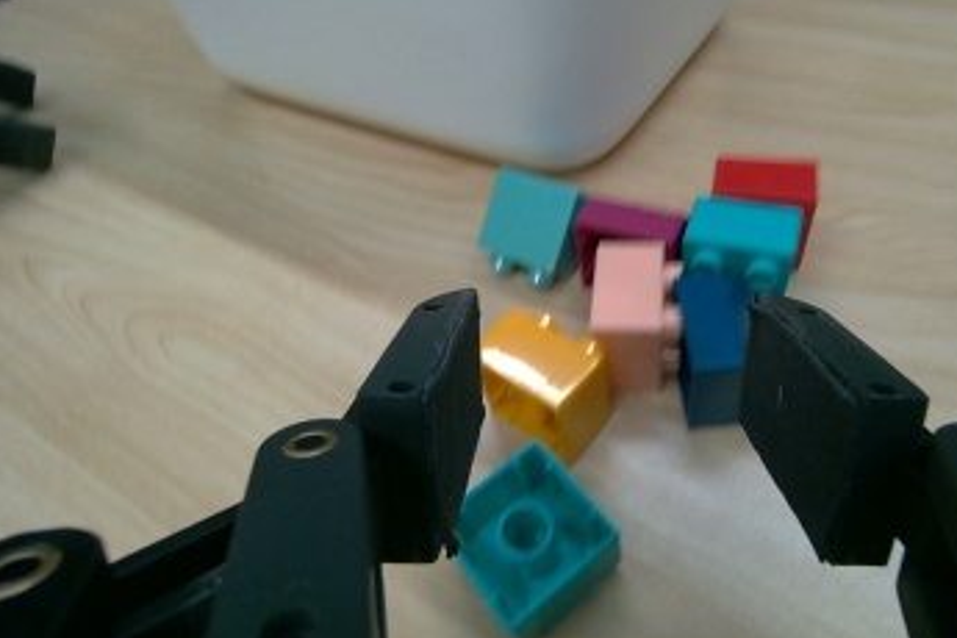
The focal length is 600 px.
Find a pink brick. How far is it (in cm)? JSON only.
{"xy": [631, 312], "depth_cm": 16.1}
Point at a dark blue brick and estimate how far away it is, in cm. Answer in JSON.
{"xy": [711, 345], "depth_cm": 15.1}
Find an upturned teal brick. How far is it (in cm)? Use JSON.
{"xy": [536, 536], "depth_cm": 14.5}
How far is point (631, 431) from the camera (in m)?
0.174
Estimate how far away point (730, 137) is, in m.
0.252
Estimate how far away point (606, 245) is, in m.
0.178
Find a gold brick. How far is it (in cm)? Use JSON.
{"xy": [542, 384], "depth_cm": 15.0}
